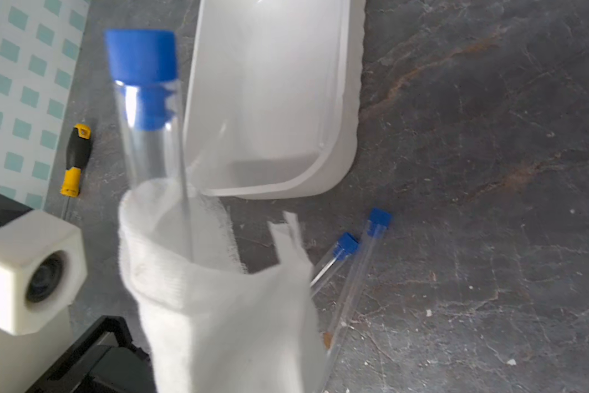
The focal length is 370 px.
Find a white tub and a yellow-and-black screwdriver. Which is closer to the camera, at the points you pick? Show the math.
White tub: at (273, 96), depth ~ 38.9 cm
Yellow-and-black screwdriver: at (77, 154), depth ~ 58.4 cm
Comparison: 38.9 < 58.4
Closer to the camera: white tub
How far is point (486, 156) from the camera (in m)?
0.27
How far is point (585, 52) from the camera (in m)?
0.24
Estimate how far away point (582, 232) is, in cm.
22.7
